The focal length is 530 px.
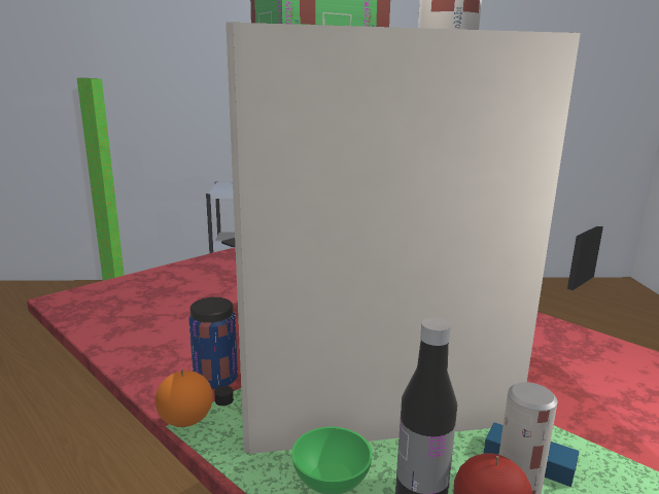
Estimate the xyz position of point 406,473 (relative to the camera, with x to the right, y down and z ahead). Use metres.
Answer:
(0.084, 0.250, 0.588)

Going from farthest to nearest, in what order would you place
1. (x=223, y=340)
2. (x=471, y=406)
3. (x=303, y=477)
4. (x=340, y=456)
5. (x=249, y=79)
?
1. (x=223, y=340)
2. (x=471, y=406)
3. (x=340, y=456)
4. (x=303, y=477)
5. (x=249, y=79)

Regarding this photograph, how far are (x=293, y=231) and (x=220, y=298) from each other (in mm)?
285

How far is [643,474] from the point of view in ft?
2.208

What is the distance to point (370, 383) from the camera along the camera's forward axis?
0.696 m

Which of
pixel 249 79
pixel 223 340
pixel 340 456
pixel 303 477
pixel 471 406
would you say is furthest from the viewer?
pixel 223 340

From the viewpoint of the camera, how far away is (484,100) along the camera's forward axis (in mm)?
604

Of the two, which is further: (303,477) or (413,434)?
(303,477)

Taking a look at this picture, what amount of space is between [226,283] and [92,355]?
1.232ft

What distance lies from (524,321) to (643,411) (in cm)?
27.3

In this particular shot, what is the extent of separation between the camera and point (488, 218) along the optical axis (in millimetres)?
651

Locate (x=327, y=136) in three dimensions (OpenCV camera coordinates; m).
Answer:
(-0.002, -0.121, 0.585)

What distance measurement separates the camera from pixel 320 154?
590 millimetres

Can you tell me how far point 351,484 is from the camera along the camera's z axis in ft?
1.990

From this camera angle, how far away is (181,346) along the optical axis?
964mm

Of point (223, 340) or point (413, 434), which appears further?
point (223, 340)

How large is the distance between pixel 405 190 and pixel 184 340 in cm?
56.2

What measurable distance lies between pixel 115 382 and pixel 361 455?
0.426 meters

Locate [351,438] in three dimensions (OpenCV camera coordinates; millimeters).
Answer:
(28, 245, 681)

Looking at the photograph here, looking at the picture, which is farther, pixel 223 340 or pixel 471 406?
pixel 223 340

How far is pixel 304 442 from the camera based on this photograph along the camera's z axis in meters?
0.672

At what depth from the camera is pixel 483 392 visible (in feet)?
2.409

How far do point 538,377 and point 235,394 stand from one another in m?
0.495
